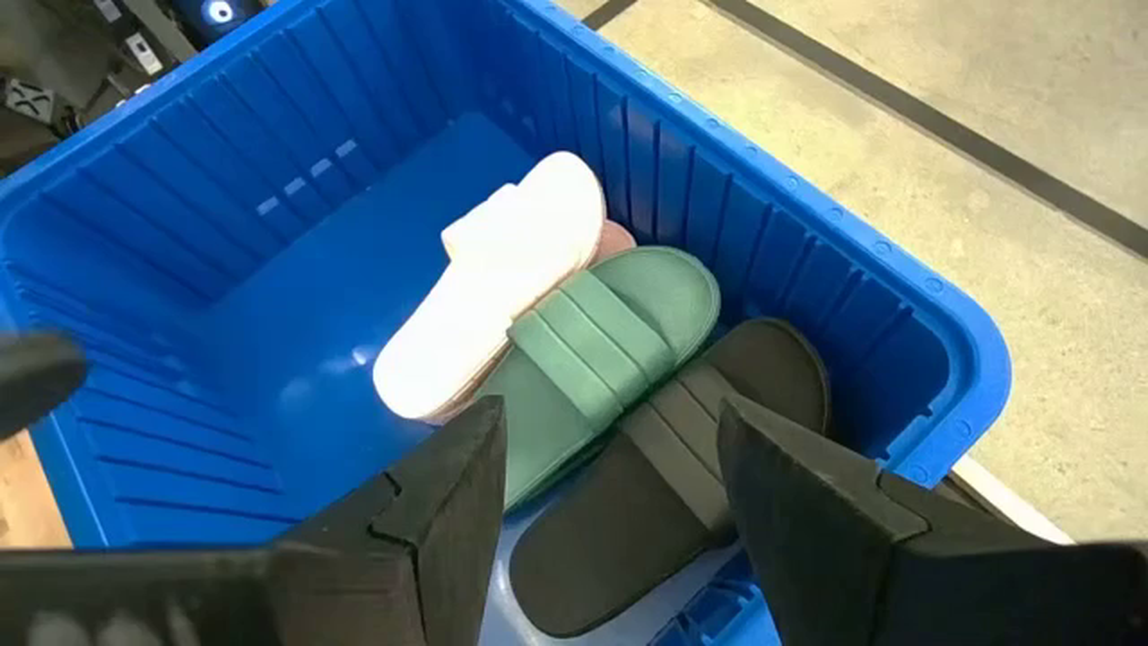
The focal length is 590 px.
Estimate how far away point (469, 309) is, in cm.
45.1
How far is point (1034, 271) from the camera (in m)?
1.377
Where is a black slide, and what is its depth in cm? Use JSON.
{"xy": [639, 517], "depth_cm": 37.1}
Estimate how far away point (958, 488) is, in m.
0.430
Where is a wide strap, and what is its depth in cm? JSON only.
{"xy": [596, 349], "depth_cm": 38.6}
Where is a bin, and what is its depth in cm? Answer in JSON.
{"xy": [221, 248], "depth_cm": 56.7}
